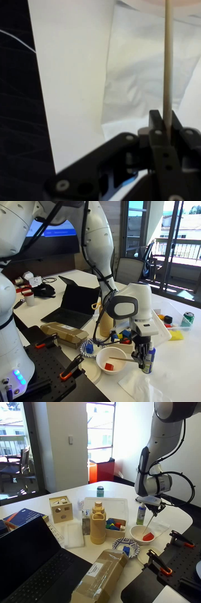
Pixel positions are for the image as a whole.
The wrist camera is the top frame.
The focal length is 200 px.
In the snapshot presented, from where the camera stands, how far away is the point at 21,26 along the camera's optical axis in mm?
1102

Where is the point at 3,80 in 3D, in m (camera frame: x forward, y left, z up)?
(1.333, 0.588, 0.124)

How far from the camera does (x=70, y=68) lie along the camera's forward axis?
28.4 centimetres

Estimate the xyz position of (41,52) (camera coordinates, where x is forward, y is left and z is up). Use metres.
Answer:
(0.282, 0.077, 0.063)

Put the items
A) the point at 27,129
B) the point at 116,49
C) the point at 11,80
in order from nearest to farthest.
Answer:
the point at 116,49 < the point at 11,80 < the point at 27,129

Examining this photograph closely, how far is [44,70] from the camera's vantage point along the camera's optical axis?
29.5 centimetres

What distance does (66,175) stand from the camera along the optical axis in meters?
0.092

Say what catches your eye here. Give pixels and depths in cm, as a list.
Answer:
- crumpled plastic bag (139, 75): 25.0 cm

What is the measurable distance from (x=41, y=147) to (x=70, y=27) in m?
1.469

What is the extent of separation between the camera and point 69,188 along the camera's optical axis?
0.085 metres

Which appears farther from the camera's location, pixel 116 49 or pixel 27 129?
pixel 27 129

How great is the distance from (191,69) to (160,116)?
110mm

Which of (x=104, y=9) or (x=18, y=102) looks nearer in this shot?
(x=104, y=9)

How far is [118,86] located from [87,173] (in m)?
0.191

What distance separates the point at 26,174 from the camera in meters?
1.838

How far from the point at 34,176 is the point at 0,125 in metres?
0.557

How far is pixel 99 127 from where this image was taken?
12.91 inches

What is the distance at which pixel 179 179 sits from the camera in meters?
0.077
